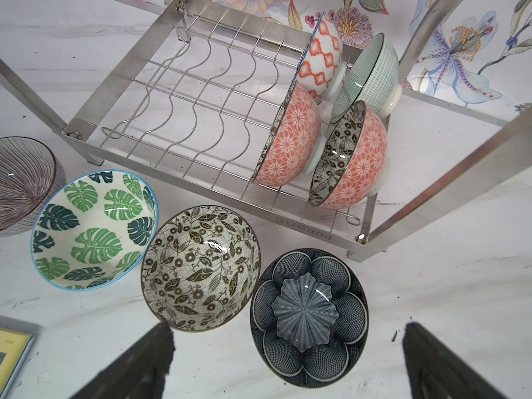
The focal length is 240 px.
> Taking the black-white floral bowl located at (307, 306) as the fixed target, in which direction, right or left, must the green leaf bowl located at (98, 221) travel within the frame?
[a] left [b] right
[b]
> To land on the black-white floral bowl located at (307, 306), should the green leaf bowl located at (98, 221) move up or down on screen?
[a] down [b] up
[a]
